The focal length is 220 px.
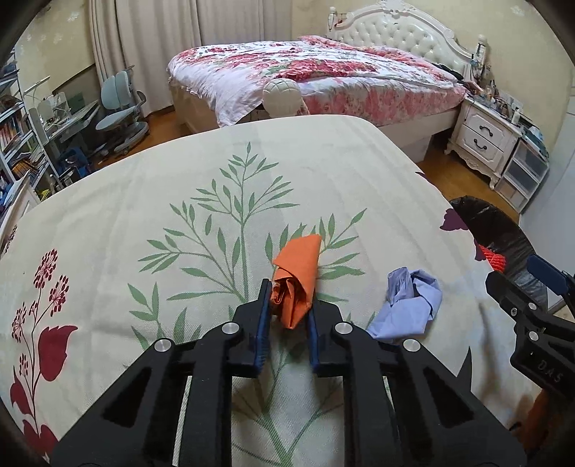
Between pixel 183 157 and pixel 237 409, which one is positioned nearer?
pixel 237 409

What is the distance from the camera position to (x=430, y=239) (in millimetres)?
152

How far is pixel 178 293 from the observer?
12.5 centimetres

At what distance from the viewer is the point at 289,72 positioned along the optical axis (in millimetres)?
476

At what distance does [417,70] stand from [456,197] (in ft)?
2.726

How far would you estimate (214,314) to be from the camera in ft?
0.387

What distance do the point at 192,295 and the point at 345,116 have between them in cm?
30.8

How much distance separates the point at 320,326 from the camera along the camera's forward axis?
0.082 metres

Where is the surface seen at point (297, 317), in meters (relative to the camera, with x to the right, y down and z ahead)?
(0.004, 0.038, 0.095)

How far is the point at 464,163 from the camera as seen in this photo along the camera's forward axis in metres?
1.380

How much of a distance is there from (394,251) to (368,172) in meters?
0.093

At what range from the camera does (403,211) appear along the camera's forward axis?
0.170m

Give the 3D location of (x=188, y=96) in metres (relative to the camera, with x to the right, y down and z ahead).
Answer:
(-0.533, -0.728, 0.939)

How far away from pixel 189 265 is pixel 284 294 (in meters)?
0.074

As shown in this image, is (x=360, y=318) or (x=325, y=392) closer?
(x=325, y=392)

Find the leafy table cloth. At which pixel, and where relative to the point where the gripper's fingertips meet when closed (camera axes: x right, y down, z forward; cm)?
(144, 201), offset (-14.0, -6.4, 5.2)

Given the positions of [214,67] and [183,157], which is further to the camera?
[214,67]

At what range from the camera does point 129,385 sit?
0.141 feet
